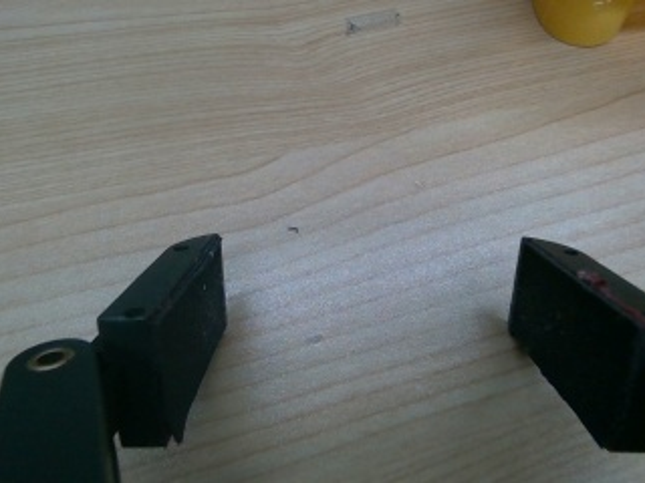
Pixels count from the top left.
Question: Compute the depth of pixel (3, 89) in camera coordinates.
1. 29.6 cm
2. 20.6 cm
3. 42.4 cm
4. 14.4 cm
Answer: 4. 14.4 cm

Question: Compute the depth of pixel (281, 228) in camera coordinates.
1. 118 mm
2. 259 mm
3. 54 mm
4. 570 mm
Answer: 1. 118 mm

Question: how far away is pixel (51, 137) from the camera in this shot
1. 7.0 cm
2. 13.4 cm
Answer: 2. 13.4 cm

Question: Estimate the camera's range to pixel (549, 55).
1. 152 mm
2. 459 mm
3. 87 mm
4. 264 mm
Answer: 1. 152 mm

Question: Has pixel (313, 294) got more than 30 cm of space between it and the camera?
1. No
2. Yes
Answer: 1. No

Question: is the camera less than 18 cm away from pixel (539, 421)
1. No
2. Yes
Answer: 2. Yes

